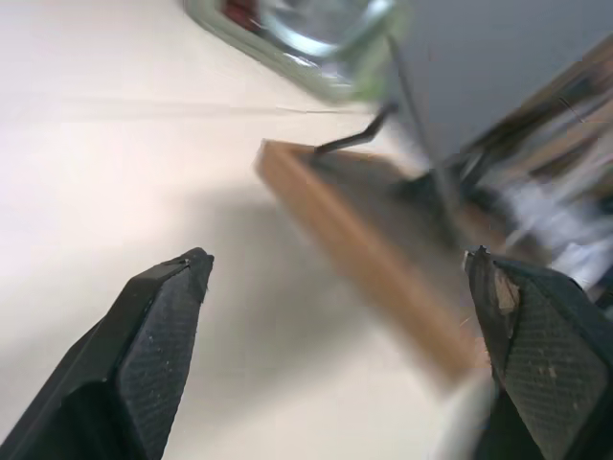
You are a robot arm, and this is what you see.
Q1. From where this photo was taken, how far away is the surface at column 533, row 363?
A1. Approximately 7.3 cm.

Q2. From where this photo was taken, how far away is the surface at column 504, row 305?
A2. Approximately 8.2 cm.

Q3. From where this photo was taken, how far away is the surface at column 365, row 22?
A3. Approximately 52.9 cm.

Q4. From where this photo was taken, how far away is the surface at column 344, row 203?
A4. Approximately 16.7 cm.

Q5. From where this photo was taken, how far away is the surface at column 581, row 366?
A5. Approximately 6.1 cm.

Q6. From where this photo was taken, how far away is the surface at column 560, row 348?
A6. Approximately 6.5 cm.

